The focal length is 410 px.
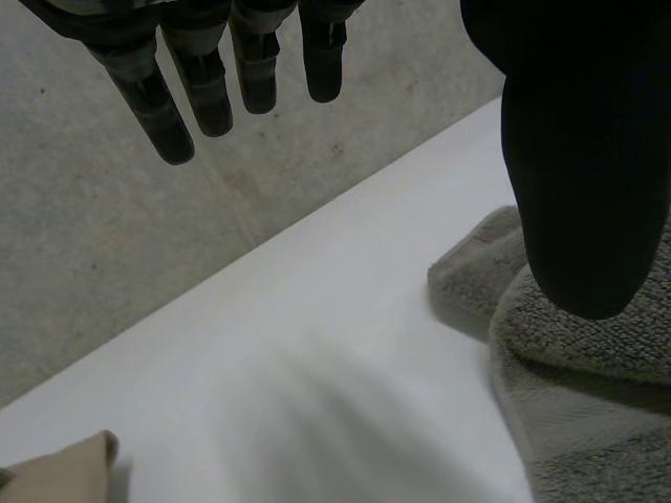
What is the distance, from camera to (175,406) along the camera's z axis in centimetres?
35.1

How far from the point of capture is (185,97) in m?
0.586

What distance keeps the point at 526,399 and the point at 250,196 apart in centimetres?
53.9

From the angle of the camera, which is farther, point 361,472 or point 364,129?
point 364,129

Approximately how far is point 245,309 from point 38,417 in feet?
0.858

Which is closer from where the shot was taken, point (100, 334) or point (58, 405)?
point (58, 405)

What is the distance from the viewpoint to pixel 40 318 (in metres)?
0.540

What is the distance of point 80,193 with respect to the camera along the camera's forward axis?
0.542m

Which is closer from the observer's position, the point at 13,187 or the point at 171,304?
the point at 13,187

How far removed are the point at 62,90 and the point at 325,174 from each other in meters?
0.392

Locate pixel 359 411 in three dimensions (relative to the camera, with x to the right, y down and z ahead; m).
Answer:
(0.014, 0.097, 0.255)

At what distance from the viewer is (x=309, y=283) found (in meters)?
0.454

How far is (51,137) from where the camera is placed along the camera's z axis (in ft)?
1.701

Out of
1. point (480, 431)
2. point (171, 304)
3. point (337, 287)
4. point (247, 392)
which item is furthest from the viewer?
point (171, 304)

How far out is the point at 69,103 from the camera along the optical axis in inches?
20.57

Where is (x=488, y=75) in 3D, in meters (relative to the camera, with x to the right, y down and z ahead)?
(0.327, -0.387, 0.882)

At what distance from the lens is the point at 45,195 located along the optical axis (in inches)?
20.62

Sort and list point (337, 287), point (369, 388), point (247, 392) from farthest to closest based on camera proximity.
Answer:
point (337, 287) > point (247, 392) > point (369, 388)

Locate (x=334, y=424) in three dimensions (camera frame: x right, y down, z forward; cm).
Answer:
(-0.1, 10.5, 25.4)

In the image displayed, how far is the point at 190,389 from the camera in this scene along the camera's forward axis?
0.365 metres

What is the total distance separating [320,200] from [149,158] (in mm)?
279

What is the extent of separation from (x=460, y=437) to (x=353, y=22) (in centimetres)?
70.3

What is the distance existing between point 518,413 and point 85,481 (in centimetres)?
23.6
